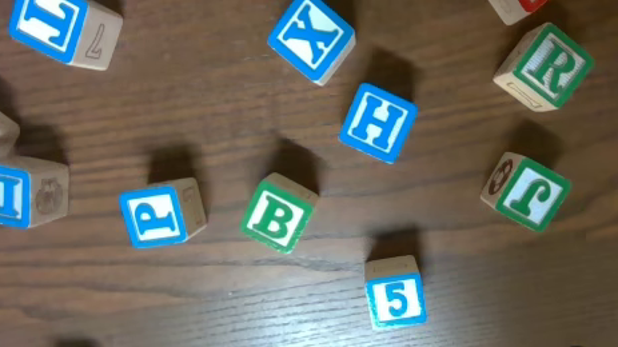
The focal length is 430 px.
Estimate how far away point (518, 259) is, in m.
0.261
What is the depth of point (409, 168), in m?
0.245
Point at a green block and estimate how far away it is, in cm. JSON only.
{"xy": [279, 215], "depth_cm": 22.1}
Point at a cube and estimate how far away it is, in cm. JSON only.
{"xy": [163, 211], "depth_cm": 21.9}
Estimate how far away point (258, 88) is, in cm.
23.3
